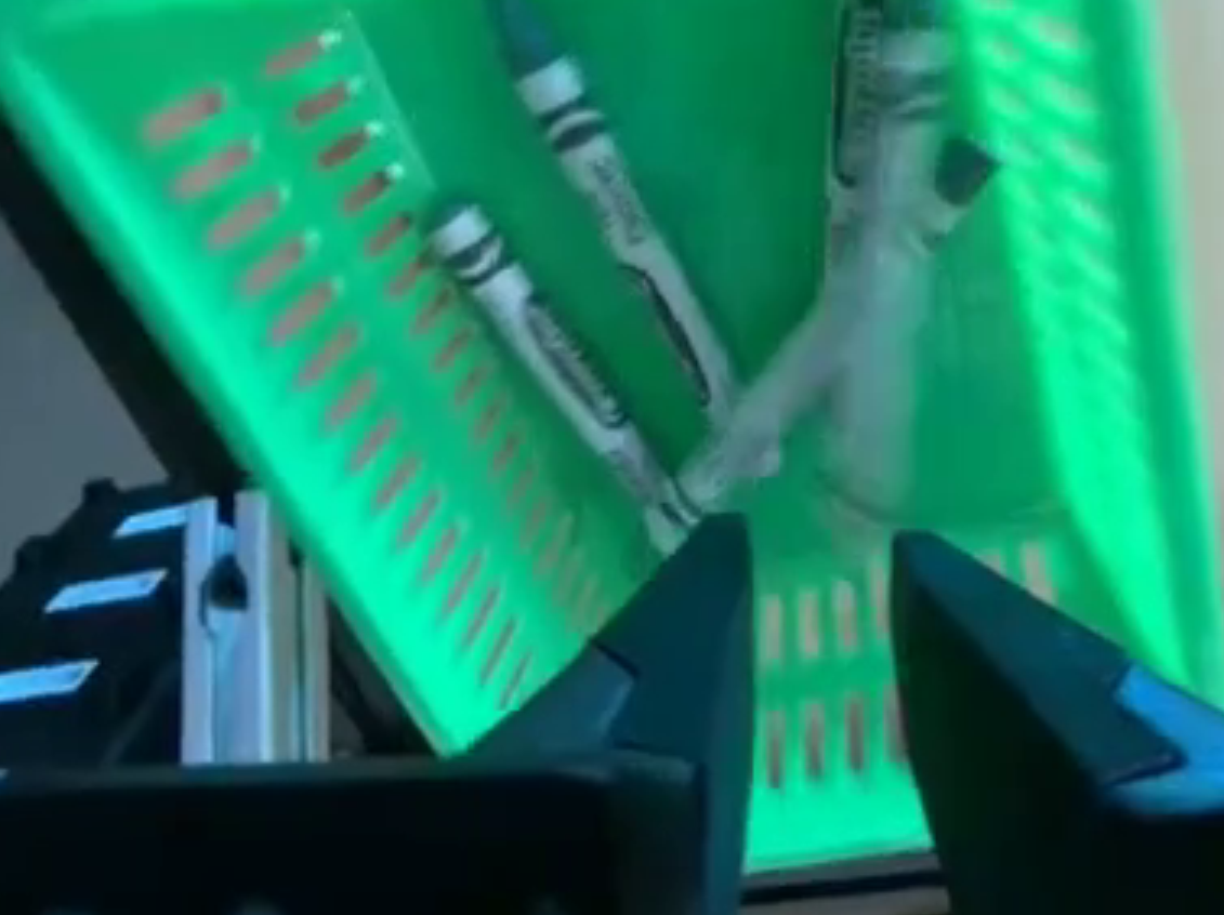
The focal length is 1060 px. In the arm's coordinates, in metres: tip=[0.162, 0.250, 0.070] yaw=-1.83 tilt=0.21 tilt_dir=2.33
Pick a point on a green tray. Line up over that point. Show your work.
Green tray: pixel (676, 225)
Where the gripper would land: (865, 282)
Gap right in the image ≈ -0.030 m
Gap up in the image ≈ 0.005 m
Image right, in the arm's axes = (cos(yaw), sin(yaw)) = (cos(-1.83), sin(-1.83)) = (-0.256, -0.967)
Image up, in the arm's axes = (-sin(yaw), cos(yaw)) = (0.967, -0.256)
Move = gap right × image right + gap up × image up = -0.030 × (-0.256, -0.967) + 0.005 × (0.967, -0.256) = (0.013, 0.028) m
Goal = tip + move = (0.162, 0.250) + (0.013, 0.028) = (0.175, 0.278) m
Distance to move = √(0.013² + 0.028²) = 0.031 m
Lined up already (within 0.02 m)? 0.031 ≥ 0.02, so no
